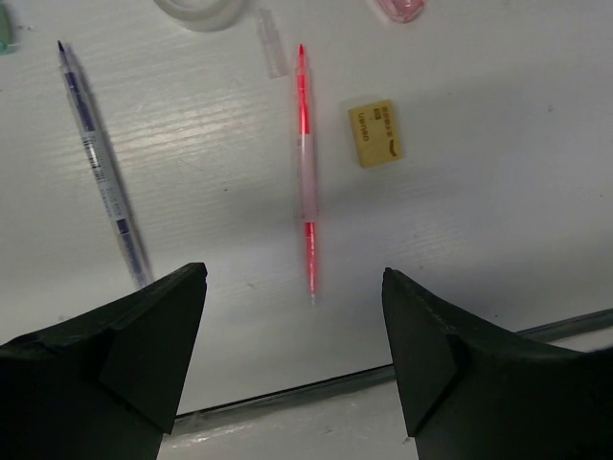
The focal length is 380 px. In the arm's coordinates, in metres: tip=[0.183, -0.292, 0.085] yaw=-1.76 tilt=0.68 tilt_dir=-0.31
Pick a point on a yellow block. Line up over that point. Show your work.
Yellow block: at (374, 133)
Where the gripper would land: (284, 235)
Offset right in the picture: about 0.047 m
Offset up in the picture: about 0.057 m
Picture right, in the arm's axes = (cos(yaw), sin(yaw)) = (cos(-1.76), sin(-1.76)) = (-0.188, -0.982)
Picture up, in the arm's axes = (-sin(yaw), cos(yaw)) = (0.982, -0.188)
Move = offset right * picture right + offset up * picture up = 0.047 * (-0.188, -0.982) + 0.057 * (0.982, -0.188) = (0.047, -0.057) m
New position = tip + move = (0.183, -0.292) + (0.047, -0.057) = (0.230, -0.349) m
Length of the move = sqrt(0.047^2 + (-0.057)^2) = 0.074 m
Already lined up (within 0.02 m)? 0.074 >= 0.02, so no
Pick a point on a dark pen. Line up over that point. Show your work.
Dark pen: at (101, 168)
Where the gripper would land: (284, 235)
Offset right in the picture: about -0.100 m
Offset up in the picture: about 0.039 m
Picture right, in the arm's axes = (cos(yaw), sin(yaw)) = (cos(-1.76), sin(-1.76)) = (-0.188, -0.982)
Picture up, in the arm's axes = (-sin(yaw), cos(yaw)) = (0.982, -0.188)
Move = offset right * picture right + offset up * picture up = -0.100 * (-0.188, -0.982) + 0.039 * (0.982, -0.188) = (0.057, 0.091) m
New position = tip + move = (0.183, -0.292) + (0.057, 0.091) = (0.240, -0.201) m
Length of the move = sqrt(0.057^2 + 0.091^2) = 0.107 m
Already lined up (within 0.02 m)? 0.107 >= 0.02, so no
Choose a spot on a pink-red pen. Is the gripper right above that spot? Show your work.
Pink-red pen: at (306, 163)
Where the gripper would land: (284, 235)
Offset right in the picture: about 0.012 m
Offset up in the picture: about 0.041 m
Picture right, in the arm's axes = (cos(yaw), sin(yaw)) = (cos(-1.76), sin(-1.76)) = (-0.188, -0.982)
Picture up, in the arm's axes = (-sin(yaw), cos(yaw)) = (0.982, -0.188)
Move = offset right * picture right + offset up * picture up = 0.012 * (-0.188, -0.982) + 0.041 * (0.982, -0.188) = (0.038, -0.019) m
New position = tip + move = (0.183, -0.292) + (0.038, -0.019) = (0.221, -0.311) m
Length of the move = sqrt(0.038^2 + (-0.019)^2) = 0.042 m
Lined up (within 0.02 m)? 0.042 >= 0.02, so no
